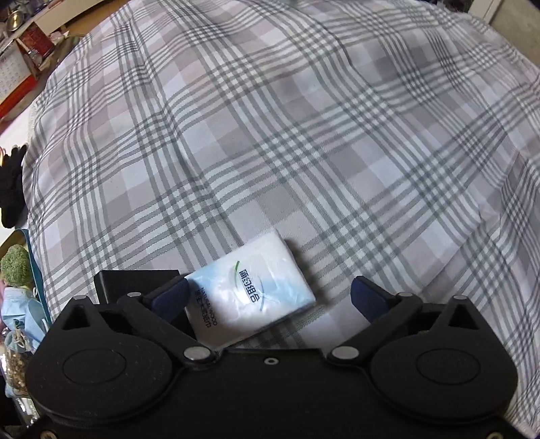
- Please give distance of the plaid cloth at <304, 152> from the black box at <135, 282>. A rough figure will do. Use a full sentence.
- Measured point to point, the plaid cloth at <304, 152> and the black box at <135, 282> are 159 millimeters apart.
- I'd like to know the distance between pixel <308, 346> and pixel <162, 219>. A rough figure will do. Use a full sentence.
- The direct distance between pixel <308, 346> and pixel <162, 219> works out to 142 millimeters.
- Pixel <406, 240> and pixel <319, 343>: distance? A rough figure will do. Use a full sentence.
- The 3D distance between pixel <406, 240> and pixel <319, 343> comes to 98 millimeters.
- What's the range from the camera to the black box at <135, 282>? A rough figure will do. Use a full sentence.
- From the viewpoint of this photo, the black box at <135, 282> is 118 millimeters away.
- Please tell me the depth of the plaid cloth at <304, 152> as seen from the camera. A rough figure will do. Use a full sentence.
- Looking through the camera, the plaid cloth at <304, 152> is about 203 millimeters away.
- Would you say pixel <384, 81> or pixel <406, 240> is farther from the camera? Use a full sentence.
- Ranking pixel <384, 81> and pixel <406, 240> by depth, the farther comes out as pixel <384, 81>.
